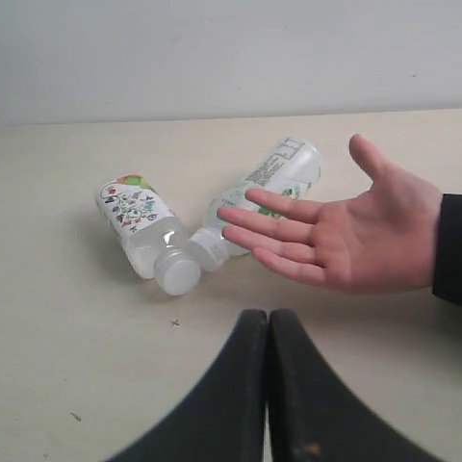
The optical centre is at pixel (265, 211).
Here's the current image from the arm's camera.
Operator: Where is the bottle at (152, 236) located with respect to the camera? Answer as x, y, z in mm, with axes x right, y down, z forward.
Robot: (-110, 24, 463)
